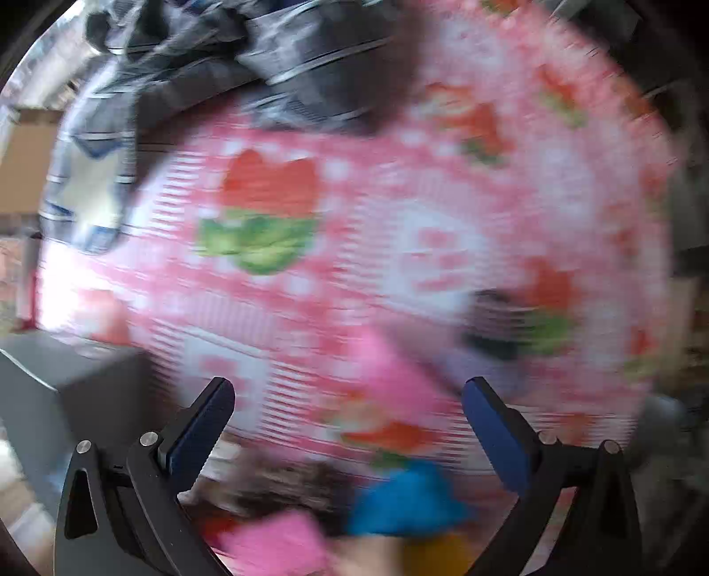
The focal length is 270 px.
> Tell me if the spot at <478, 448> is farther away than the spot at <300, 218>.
yes
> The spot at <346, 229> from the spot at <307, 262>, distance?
approx. 3 centimeters
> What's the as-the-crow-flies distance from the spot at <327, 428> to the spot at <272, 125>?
approx. 22 centimeters
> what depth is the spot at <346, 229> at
approx. 17 centimeters
